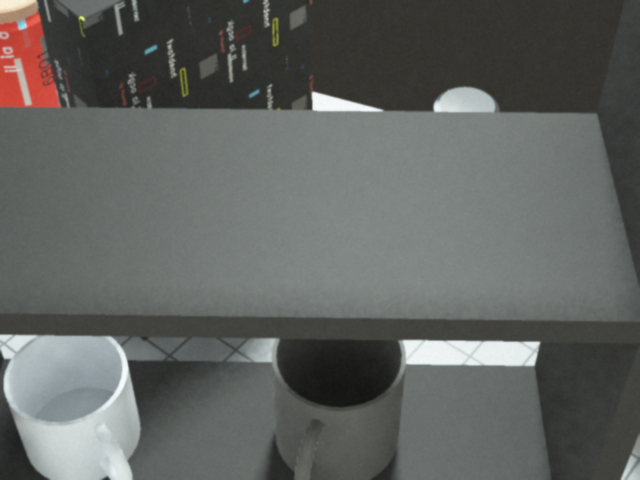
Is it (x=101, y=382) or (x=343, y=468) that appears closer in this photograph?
(x=343, y=468)

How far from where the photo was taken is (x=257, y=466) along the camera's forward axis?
2.569 ft

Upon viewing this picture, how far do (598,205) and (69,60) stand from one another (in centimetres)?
34.3

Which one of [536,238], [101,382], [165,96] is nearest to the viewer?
[536,238]

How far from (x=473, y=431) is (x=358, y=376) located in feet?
0.310

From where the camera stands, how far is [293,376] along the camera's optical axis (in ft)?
2.616

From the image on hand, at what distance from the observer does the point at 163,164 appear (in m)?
0.624

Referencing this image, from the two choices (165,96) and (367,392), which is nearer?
(165,96)

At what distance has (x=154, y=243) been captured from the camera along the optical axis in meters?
0.582

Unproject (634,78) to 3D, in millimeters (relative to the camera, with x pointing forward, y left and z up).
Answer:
(575, -167, 86)

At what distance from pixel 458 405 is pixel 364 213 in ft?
0.898

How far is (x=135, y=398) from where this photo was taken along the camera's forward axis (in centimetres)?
82.3

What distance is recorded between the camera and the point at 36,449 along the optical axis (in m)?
0.750

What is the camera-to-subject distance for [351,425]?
2.344 feet

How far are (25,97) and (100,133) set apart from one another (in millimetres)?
406

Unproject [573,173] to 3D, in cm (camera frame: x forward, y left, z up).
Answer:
(62.0, -14.5, 3.8)

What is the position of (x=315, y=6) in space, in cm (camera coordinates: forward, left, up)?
(155.2, 0.6, 33.5)

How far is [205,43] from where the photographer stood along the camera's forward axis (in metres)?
0.737

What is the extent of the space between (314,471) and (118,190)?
10.17 inches

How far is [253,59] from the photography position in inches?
30.78

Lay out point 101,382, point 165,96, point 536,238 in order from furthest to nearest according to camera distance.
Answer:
1. point 101,382
2. point 165,96
3. point 536,238

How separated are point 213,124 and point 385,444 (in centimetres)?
26.2
